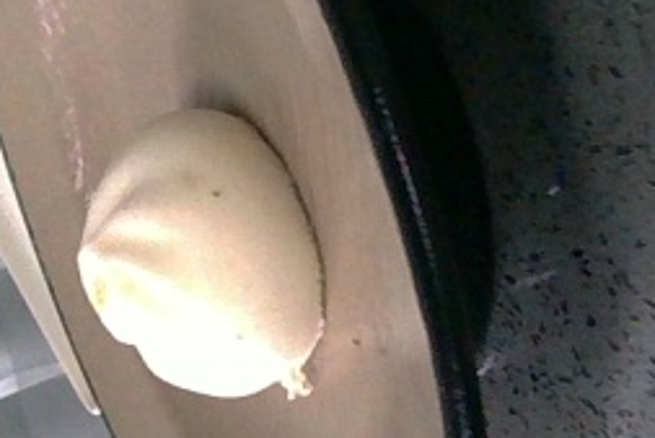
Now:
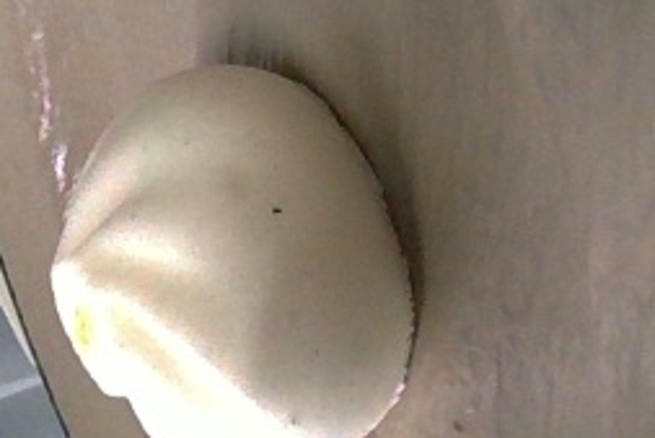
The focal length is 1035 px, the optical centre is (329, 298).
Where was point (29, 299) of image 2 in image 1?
[75, 315]
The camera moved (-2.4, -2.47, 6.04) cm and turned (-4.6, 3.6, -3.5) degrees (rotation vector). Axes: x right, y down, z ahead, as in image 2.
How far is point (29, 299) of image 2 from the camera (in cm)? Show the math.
Match in image 1: (75, 315)
Lens distortion: small
Without the rotation = (75, 315) rotated by (4.6, -3.6, 3.5) degrees = (6, 214)
Disparity in y = 214 − 299 = -85 px
Pixels from centre = 214 − 298 = -84 px
Depth = (focal length × move down − pixels from centre × move ahead) ÷ disparity = (1035 × (-2.47) − (-84) × 6.04) ÷ (-85) = (-2556.45 − (-507.36)) ÷ (-85) = -2049.09 ÷ (-85) = 24.1 cm
